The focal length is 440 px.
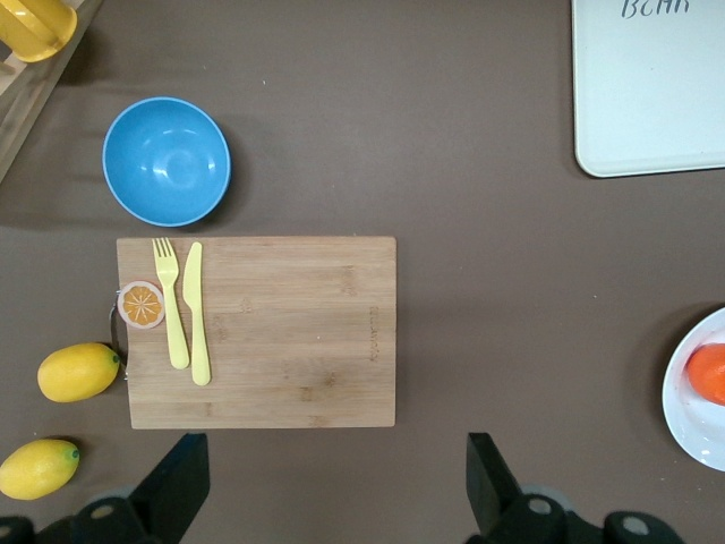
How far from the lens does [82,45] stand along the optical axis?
19.57 inches

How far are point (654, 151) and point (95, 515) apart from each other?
0.627 metres

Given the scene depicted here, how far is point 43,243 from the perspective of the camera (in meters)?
0.524

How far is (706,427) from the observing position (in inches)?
22.36

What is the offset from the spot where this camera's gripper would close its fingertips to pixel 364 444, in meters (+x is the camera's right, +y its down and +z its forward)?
(0.008, 0.155, 0.403)

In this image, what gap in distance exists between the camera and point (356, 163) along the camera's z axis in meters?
0.522

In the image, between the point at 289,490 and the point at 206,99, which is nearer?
the point at 206,99

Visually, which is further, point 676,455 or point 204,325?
point 676,455

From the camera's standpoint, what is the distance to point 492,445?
0.137m

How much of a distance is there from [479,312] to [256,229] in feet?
0.961

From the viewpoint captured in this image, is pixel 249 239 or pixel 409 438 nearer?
pixel 249 239

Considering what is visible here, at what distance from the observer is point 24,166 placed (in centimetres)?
51.2

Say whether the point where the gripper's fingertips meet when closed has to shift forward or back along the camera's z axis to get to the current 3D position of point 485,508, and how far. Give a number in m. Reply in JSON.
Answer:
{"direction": "back", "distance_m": 0.040}

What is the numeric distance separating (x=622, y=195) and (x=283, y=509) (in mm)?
589

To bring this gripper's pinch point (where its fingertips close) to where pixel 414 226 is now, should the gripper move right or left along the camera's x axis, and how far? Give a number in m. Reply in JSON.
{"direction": "right", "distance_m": 0.068}

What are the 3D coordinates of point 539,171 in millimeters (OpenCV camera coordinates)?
(210, -127, 529)

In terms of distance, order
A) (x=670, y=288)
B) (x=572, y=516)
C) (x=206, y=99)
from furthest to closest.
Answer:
(x=670, y=288) → (x=206, y=99) → (x=572, y=516)

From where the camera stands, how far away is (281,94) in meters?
0.510

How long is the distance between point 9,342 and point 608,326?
2.467 ft

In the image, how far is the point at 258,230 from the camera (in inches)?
20.84

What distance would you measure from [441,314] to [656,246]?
283mm

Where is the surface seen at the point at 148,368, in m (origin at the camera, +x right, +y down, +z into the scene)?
(-0.266, 0.112, 0.534)

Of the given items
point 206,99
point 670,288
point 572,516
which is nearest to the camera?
point 572,516

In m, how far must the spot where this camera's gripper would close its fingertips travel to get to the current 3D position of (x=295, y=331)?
0.376

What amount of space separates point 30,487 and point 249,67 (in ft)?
1.807

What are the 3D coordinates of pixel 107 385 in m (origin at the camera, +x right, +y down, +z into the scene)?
(-0.310, 0.130, 0.521)

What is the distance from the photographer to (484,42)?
50.8cm
